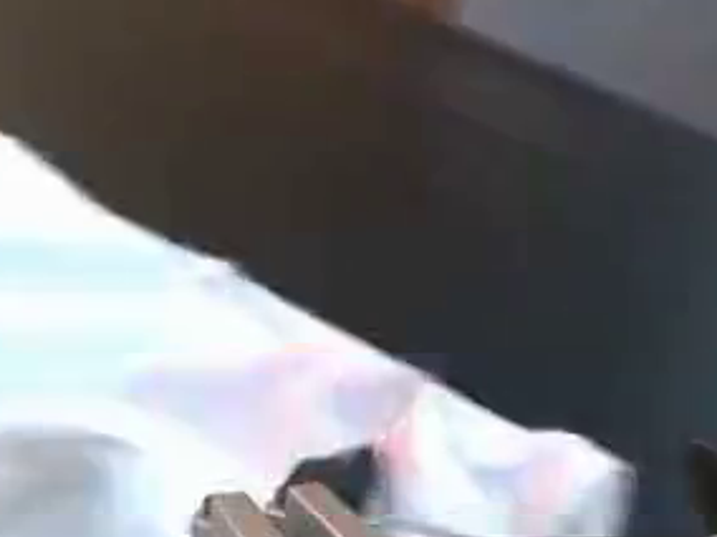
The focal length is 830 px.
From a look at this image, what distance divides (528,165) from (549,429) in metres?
0.19

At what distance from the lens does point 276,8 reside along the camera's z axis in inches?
22.16

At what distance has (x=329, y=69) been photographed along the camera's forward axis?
0.50 metres

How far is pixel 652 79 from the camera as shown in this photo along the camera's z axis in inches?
106.43

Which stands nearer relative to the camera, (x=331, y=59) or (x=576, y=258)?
(x=576, y=258)

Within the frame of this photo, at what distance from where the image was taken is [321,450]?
0.842 feet

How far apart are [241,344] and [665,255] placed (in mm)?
220

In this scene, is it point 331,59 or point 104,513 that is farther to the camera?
point 331,59

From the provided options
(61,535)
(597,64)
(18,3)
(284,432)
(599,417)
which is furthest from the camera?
(597,64)

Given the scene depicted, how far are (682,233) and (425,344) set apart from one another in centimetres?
17.2

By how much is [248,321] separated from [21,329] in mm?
71

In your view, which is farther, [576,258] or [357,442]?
[576,258]

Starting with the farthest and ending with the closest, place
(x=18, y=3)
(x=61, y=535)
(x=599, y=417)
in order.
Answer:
(x=18, y=3), (x=599, y=417), (x=61, y=535)

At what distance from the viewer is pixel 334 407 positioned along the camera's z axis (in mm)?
272

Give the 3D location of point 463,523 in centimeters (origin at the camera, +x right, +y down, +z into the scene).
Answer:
(3.2, 7.5, 24.2)

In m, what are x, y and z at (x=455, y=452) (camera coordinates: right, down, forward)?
(0.032, 0.058, 0.261)

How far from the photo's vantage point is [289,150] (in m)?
0.43

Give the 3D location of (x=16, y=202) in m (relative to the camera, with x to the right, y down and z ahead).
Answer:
(-0.122, -0.024, 0.323)

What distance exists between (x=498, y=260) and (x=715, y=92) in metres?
2.66

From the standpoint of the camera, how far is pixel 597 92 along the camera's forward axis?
529 millimetres

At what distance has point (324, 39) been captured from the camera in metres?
0.54

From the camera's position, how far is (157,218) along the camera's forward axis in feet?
1.21

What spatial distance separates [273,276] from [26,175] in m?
0.10
